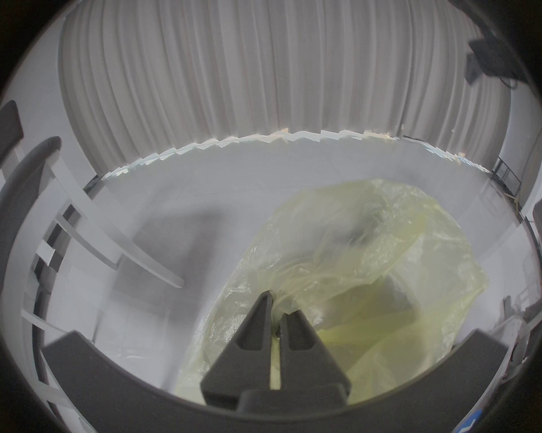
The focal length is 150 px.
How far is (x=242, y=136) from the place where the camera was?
3.466 ft

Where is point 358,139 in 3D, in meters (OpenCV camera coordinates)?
(0.709, -0.631, 0.986)

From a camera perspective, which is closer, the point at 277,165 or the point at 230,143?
the point at 277,165

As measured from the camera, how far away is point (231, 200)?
58.9cm

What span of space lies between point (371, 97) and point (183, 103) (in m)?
1.433

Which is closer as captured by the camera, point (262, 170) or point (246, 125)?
point (262, 170)

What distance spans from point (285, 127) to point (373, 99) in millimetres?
754

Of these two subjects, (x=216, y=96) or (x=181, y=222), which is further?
(x=216, y=96)

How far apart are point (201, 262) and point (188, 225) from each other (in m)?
0.186

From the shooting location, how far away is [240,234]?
0.472 metres

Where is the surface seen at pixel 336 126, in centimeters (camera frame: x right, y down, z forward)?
(53.1, -72.6, 100.1)

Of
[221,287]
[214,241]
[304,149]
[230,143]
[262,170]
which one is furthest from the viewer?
[230,143]

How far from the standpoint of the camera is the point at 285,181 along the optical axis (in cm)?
64.6

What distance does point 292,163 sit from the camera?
0.754 m

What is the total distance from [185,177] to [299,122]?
35.73 inches

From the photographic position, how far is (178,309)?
31.6cm

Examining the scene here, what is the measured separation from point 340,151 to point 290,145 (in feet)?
1.086

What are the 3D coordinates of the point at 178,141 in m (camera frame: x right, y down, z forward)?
(-0.813, -0.661, 1.059)

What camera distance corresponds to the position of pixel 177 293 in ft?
1.139

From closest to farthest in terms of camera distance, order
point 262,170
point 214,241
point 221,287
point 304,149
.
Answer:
1. point 221,287
2. point 214,241
3. point 262,170
4. point 304,149

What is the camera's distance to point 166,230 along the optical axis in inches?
19.96

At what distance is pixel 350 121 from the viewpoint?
0.955 metres

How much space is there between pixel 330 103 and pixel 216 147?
93.0cm
